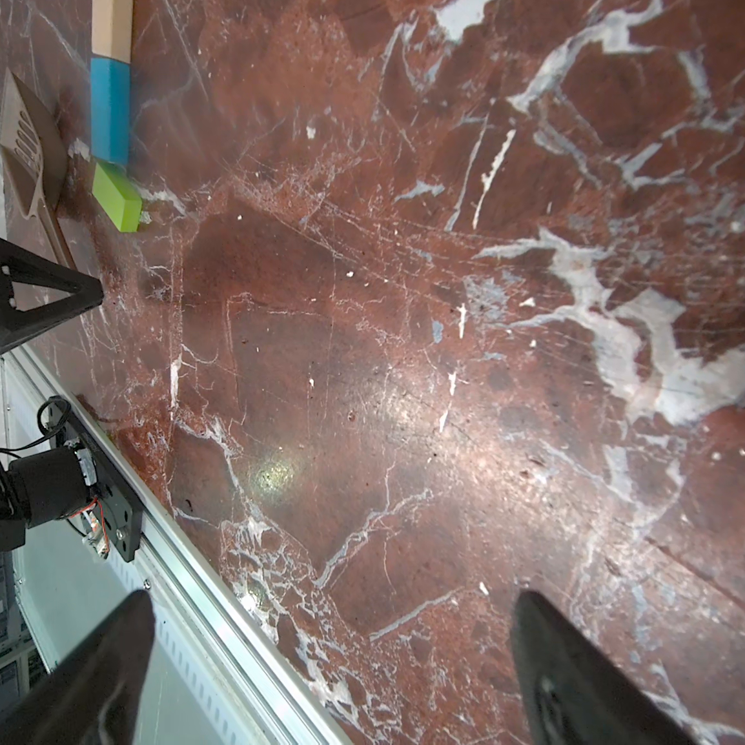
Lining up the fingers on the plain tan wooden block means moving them 14.4 cm to the left and 14.2 cm up.
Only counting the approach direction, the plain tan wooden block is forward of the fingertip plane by 28.0 cm.
